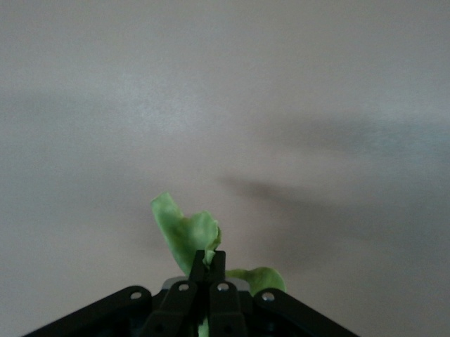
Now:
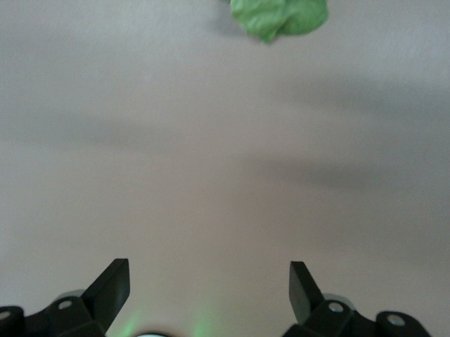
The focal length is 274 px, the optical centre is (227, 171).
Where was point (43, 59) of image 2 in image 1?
[14, 264]
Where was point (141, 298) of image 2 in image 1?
out of view
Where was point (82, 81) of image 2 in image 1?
[54, 284]
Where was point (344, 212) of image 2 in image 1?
out of view
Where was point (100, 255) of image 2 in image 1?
out of view
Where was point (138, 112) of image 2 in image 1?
hidden
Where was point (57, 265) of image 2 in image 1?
out of view
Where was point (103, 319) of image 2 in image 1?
on the gripper
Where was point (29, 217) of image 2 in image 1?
out of view
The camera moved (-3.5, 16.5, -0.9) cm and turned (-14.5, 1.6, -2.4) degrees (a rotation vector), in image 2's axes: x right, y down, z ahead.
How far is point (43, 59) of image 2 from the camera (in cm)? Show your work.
Same point in image 1: (14, 264)
Lens distortion: small
Corrected for the turn = (14, 264) rotated by (14.5, -1.6, 2.4) degrees = (10, 184)
Disparity in y = 184 − 59 = 125 px
Pixels from centre = 184 − 171 = 13 px
Depth = (focal length × move down − pixels from centre × move ahead) ÷ disparity = (274 × 16.5 − 13 × (-0.9)) ÷ 125 = (4521 − (-11.7)) ÷ 125 = 4532.7 ÷ 125 = 36.3 cm
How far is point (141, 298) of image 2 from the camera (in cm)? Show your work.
Same point in image 1: out of view, so can't triangulate
Depth ≈ 52.2 cm
